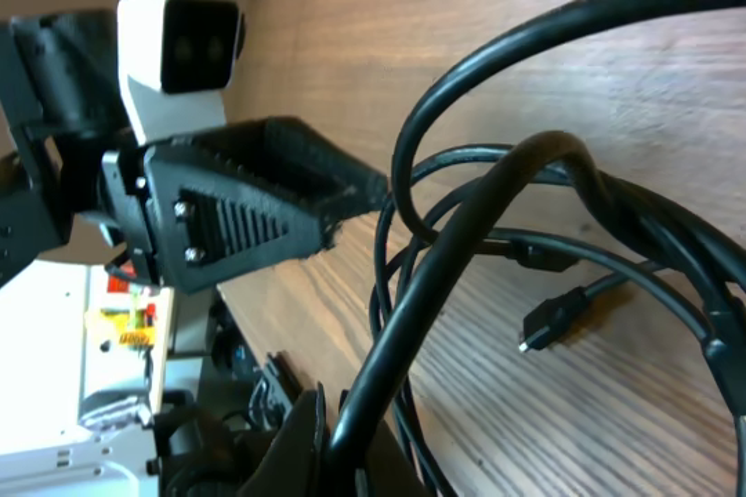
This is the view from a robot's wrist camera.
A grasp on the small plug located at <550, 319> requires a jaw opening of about 1.9 cm.
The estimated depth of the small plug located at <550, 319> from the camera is 22.8 cm.
